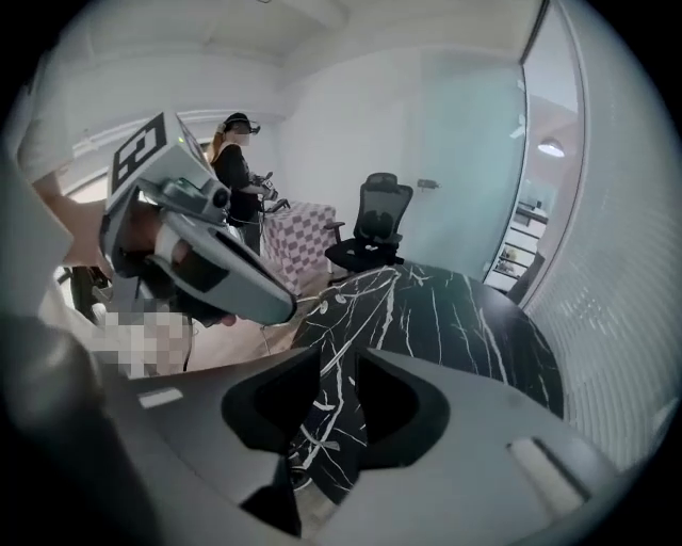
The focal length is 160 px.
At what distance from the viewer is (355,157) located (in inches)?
62.96

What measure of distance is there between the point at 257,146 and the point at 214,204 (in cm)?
283.8

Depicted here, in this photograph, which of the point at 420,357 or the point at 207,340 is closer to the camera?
the point at 420,357

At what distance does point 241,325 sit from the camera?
50.14 inches

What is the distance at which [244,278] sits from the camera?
0.083 metres

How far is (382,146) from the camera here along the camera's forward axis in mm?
1384

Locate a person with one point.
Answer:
(237, 160)

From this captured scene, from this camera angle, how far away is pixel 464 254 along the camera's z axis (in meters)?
1.408

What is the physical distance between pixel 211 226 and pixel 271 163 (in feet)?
9.553

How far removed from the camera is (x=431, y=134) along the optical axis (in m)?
1.079

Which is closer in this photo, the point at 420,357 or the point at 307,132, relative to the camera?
the point at 420,357

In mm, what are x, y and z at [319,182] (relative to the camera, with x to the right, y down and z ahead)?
(-288, -1189, 2046)

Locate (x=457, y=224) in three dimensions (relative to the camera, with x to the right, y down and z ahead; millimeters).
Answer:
(1145, -433, 1323)

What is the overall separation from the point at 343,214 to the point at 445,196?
122.4cm

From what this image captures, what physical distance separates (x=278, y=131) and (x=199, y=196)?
9.889 ft

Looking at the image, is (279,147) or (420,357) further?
(279,147)

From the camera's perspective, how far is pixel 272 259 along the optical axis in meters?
1.488

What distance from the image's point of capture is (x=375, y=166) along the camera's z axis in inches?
60.17
